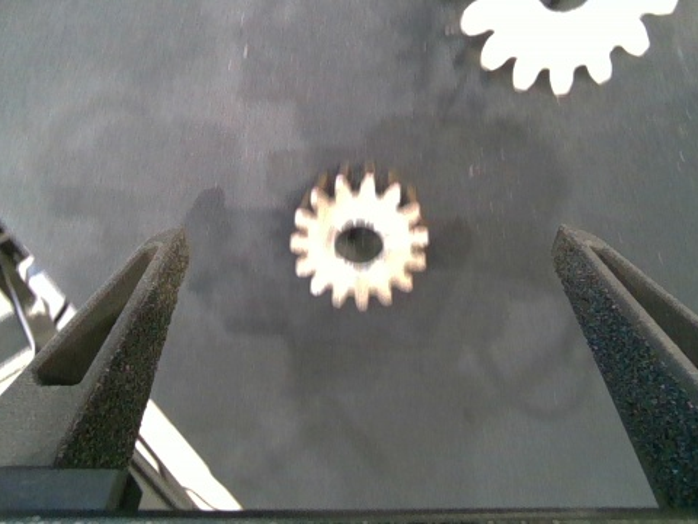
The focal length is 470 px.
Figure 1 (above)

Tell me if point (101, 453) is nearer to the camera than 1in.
no
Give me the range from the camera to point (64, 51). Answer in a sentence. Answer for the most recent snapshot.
The depth is 5.8in.
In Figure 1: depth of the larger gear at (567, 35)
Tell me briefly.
Looks like 4.5in.
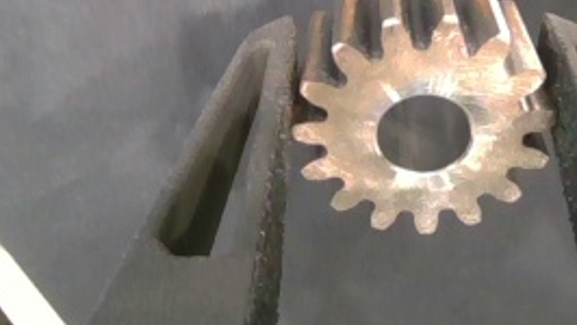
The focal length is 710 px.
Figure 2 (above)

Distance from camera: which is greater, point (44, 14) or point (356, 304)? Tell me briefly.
Point (356, 304), by depth.
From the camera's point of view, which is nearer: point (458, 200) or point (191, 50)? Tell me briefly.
Point (458, 200), it seems.
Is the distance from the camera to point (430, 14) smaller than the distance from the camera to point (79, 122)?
yes
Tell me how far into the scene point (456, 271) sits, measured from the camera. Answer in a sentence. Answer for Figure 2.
Point (456, 271) sits about 8.0in away.
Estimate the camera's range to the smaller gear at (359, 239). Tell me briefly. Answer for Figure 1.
Close to 5.9in.
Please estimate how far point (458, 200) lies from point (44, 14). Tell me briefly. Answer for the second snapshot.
About 4.8in apart.
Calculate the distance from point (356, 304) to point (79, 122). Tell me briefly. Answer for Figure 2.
Close to 3.8in.
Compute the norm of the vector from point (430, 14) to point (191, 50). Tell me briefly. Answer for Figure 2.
Around 3.7in.
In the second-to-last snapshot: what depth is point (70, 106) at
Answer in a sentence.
That's 6.0in.
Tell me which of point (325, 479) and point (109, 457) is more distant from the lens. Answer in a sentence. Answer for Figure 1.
Point (325, 479), it's more distant.
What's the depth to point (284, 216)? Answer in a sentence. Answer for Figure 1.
Its depth is about 6.6in.
